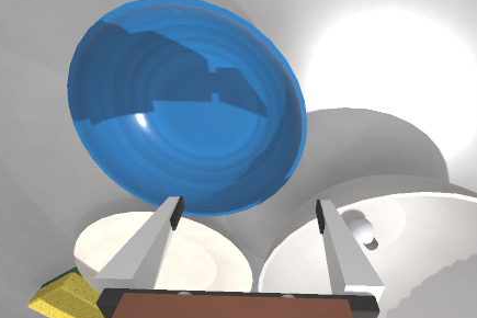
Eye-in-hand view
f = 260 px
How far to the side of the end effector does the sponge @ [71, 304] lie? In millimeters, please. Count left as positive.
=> 216
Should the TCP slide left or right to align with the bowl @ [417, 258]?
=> right
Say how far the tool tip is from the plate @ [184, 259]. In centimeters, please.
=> 18.9
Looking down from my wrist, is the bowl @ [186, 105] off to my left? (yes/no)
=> yes
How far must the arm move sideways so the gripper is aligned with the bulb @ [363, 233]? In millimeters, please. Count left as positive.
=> -93
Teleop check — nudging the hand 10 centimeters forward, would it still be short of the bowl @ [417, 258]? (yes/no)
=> no
